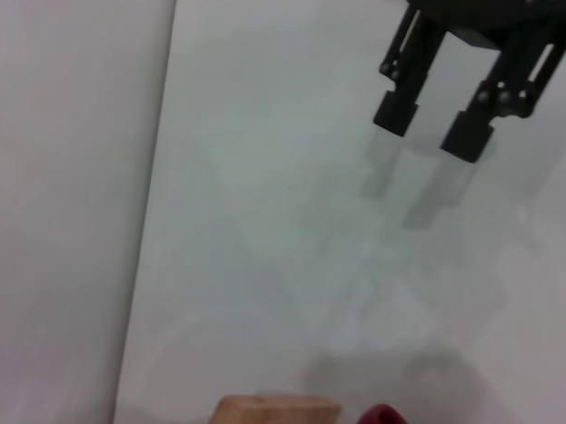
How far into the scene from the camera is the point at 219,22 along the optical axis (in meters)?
0.483

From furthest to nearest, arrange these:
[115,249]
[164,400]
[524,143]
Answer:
1. [115,249]
2. [164,400]
3. [524,143]

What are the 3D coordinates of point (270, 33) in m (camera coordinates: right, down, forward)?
(-0.010, -0.145, 0.456)

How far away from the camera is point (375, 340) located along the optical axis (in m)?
0.346

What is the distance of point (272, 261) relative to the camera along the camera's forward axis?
393 mm

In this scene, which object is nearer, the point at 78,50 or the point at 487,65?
the point at 487,65

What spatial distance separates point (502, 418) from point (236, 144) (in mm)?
262

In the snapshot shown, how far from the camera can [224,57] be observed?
469mm

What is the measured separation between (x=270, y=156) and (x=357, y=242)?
99 millimetres

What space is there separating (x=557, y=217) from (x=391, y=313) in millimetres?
110

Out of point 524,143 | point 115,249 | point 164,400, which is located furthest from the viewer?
point 115,249

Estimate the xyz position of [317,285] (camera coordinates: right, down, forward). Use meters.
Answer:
(0.023, 0.050, 0.373)

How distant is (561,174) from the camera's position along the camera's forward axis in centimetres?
32.8

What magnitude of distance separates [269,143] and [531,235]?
0.638ft

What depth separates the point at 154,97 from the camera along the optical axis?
49.5 cm

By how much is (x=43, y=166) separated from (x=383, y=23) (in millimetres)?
268

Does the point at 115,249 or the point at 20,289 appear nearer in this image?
the point at 20,289

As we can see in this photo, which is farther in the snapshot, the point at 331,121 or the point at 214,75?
the point at 214,75

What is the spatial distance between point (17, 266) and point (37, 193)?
54 mm

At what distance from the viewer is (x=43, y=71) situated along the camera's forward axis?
0.402m

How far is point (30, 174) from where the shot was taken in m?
0.396

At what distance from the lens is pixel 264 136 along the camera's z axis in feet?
1.405

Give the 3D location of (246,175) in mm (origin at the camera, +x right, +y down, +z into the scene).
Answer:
(-28, -28, 424)
